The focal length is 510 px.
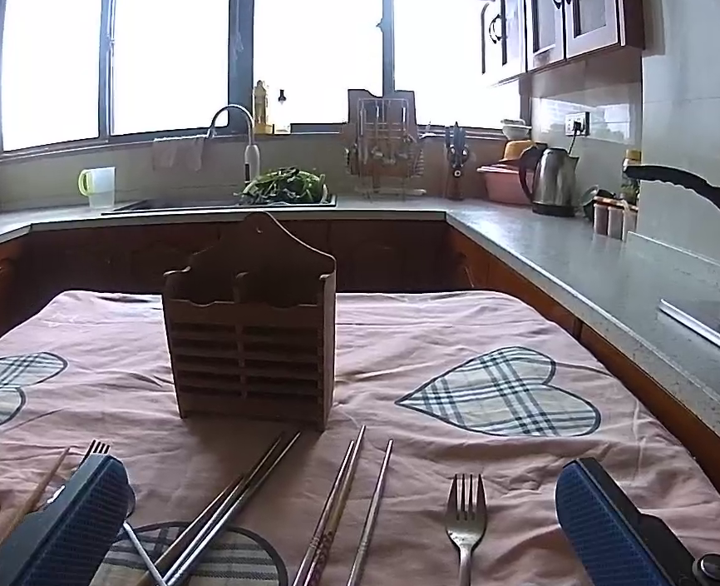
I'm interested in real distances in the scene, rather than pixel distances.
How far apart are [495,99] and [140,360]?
2.075m

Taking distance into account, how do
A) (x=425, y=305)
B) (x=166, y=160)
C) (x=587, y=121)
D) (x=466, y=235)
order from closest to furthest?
(x=425, y=305), (x=466, y=235), (x=587, y=121), (x=166, y=160)

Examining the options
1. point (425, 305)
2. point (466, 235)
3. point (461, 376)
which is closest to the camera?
point (461, 376)

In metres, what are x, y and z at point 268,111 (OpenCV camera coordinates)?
(-0.371, -0.754, 2.008)

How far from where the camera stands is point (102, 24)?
78.40 inches

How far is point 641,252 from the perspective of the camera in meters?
0.986

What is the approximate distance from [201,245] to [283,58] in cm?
106.7

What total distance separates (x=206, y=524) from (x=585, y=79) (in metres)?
1.813

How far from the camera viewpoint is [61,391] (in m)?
0.471

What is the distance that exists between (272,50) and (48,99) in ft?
3.773

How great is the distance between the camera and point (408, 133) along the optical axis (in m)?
1.876

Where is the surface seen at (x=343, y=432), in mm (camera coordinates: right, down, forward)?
(-14, 123, 441)

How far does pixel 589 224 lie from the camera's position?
4.677ft

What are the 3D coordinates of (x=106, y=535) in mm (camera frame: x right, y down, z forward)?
(-52, 50, 88)

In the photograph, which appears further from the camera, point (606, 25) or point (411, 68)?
point (411, 68)

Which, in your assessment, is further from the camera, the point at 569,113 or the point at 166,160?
the point at 166,160

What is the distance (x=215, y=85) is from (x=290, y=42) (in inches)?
15.41

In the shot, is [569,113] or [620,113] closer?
[620,113]

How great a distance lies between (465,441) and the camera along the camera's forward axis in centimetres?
41.6

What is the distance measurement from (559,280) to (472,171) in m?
1.284

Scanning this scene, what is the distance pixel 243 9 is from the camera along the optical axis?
6.673ft

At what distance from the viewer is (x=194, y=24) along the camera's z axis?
2053 mm

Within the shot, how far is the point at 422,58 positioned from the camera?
2147 millimetres
